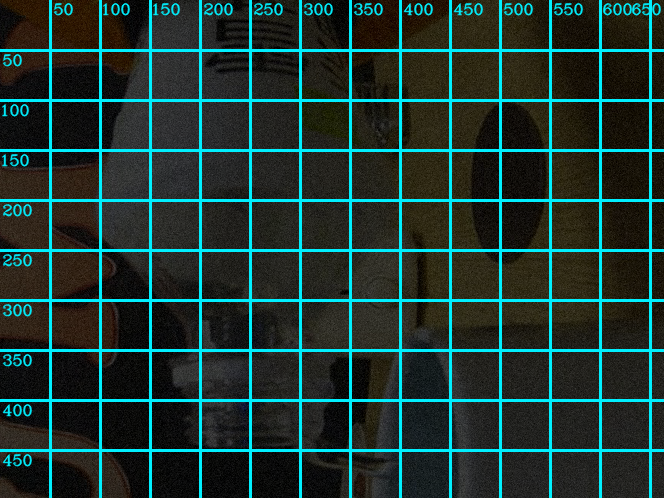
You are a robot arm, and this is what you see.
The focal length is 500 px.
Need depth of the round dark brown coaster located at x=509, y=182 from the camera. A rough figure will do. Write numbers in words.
Two hundred sixty-eight millimetres

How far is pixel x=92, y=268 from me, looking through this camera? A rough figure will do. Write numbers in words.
Six hundred sixty-two millimetres

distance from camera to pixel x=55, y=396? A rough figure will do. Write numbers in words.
Six hundred sixty-four millimetres

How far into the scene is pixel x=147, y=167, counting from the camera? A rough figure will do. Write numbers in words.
Seventy-nine millimetres

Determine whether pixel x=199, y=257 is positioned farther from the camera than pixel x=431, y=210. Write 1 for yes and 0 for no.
0

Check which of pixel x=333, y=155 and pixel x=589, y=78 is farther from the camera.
Pixel x=589, y=78

